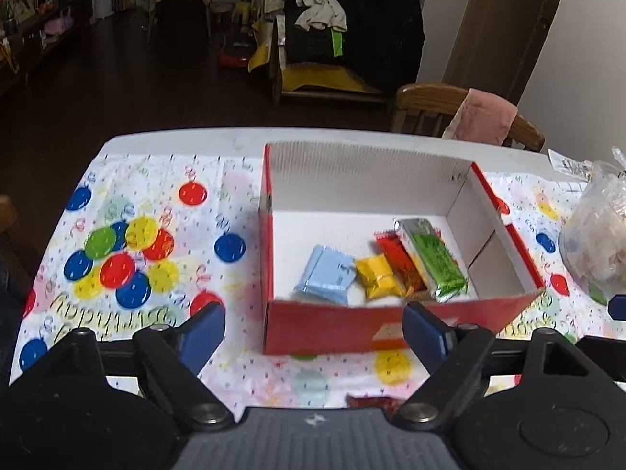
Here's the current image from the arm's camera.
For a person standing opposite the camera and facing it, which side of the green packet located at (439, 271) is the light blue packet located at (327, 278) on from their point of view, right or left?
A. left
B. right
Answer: B
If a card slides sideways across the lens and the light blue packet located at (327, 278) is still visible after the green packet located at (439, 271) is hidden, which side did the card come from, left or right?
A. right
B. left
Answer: A
